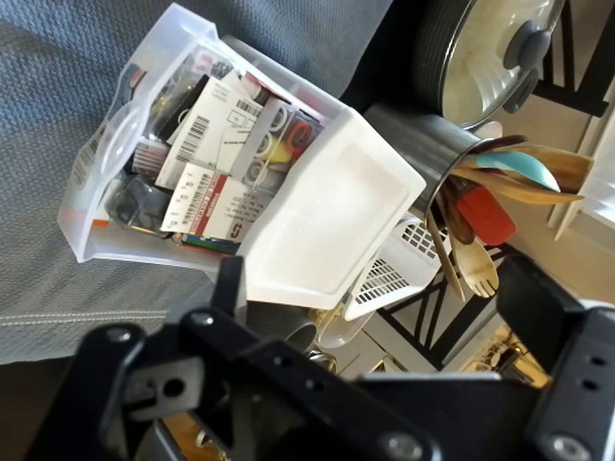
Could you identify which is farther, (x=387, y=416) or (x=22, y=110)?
(x=22, y=110)

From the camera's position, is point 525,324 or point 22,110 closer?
point 525,324

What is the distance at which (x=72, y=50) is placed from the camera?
1.110 feet

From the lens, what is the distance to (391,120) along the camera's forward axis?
59.5 centimetres

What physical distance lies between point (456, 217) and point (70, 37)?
19.17 inches

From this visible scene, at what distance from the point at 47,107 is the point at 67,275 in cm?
17.2

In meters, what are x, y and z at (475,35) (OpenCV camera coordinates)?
(0.203, -0.236, 0.578)

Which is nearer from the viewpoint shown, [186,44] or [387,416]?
[387,416]

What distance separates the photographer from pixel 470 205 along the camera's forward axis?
0.625 m

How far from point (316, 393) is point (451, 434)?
0.080ft

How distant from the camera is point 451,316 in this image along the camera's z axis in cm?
139.7

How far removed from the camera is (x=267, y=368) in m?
0.089

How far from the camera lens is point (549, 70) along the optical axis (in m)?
0.876

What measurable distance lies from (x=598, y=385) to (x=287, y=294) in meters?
0.355

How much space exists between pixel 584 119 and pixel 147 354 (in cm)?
116.7

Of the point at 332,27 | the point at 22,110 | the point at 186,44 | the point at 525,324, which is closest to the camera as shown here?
the point at 525,324

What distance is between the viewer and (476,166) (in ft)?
1.854

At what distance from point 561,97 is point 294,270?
0.741 metres

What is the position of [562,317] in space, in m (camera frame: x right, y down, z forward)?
(0.068, 0.023, 0.129)

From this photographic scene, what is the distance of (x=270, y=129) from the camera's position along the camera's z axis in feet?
1.182

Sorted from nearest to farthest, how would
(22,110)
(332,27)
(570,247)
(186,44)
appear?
(186,44) < (22,110) < (332,27) < (570,247)

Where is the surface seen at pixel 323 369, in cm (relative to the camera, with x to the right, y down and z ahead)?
(0.3, 2.7, 9.0)

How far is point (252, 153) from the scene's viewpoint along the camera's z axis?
361 mm
